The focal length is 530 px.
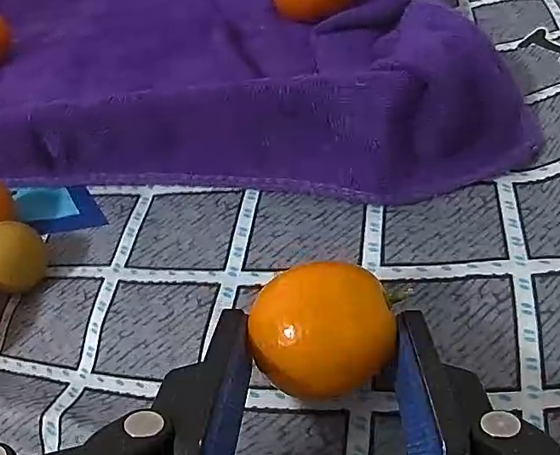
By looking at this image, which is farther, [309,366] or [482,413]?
[309,366]

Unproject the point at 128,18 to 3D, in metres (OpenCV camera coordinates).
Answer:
(-0.098, -0.130, 0.303)

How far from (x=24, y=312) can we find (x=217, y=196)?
0.08 metres

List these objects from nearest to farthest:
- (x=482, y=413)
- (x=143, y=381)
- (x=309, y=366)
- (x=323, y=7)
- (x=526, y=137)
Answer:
(x=482, y=413) < (x=309, y=366) < (x=143, y=381) < (x=526, y=137) < (x=323, y=7)

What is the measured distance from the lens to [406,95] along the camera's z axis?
0.15 meters

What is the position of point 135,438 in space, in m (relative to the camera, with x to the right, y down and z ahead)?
(-0.023, 0.034, 0.077)

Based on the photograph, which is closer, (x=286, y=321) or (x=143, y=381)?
(x=286, y=321)

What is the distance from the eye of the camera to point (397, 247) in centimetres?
15.4

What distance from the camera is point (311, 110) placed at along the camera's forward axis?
16.0cm

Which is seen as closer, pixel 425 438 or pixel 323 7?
pixel 425 438

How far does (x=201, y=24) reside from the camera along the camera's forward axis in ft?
0.90

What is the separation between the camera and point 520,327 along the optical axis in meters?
0.13

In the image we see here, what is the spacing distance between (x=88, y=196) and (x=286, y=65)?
0.10 m

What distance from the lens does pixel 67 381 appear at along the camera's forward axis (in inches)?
5.87

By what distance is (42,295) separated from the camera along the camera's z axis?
6.90 inches

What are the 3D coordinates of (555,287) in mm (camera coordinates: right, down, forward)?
(75, 17, 130)

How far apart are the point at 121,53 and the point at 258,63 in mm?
92

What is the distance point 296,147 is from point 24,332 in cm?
11.4

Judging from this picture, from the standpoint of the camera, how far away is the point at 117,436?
77mm

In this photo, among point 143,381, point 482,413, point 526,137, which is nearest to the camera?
point 482,413

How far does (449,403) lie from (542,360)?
5.2cm

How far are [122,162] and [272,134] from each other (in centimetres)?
6.4

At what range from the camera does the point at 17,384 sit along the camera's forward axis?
15.0 cm
